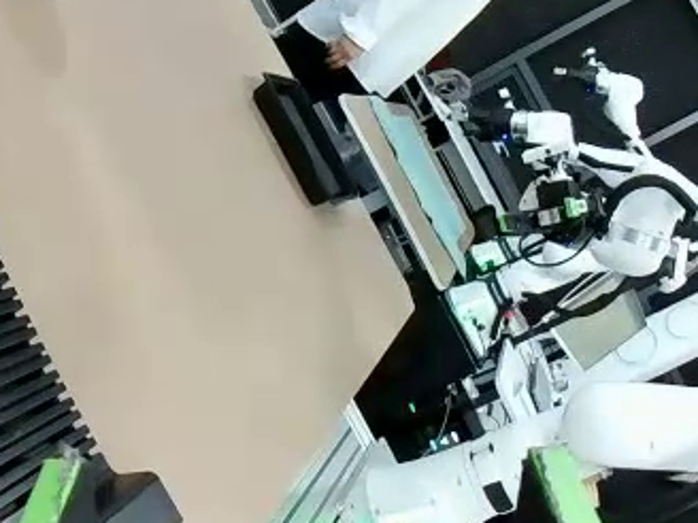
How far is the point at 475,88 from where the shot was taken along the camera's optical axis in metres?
5.070

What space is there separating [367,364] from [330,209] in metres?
0.238

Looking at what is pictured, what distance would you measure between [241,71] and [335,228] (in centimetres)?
23.5

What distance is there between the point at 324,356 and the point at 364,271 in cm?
28.3

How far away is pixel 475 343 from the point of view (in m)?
2.110

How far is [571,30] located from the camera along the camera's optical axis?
4.833 metres

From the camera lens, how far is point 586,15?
4786 millimetres

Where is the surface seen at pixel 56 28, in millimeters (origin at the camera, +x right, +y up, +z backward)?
(-232, 186, -565)

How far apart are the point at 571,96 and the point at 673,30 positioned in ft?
2.767

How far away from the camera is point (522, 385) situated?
236.3 centimetres

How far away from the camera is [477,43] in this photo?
16.437 ft

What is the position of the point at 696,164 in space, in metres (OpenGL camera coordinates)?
(2.347, 0.645, -4.818)

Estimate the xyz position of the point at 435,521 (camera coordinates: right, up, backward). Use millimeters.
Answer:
(118, -349, -992)

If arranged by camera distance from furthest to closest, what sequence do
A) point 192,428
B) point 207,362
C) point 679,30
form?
point 679,30 > point 207,362 > point 192,428

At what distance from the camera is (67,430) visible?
345 millimetres

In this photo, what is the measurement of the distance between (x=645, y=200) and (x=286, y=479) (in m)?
0.746

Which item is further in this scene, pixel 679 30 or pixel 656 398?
pixel 679 30

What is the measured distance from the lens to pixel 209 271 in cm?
62.1

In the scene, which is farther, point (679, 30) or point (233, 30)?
point (679, 30)

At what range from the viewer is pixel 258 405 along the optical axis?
0.592 meters

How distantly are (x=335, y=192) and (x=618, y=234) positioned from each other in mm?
433

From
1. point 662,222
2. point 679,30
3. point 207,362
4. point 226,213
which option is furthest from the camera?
point 679,30

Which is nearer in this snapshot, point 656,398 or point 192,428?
point 192,428
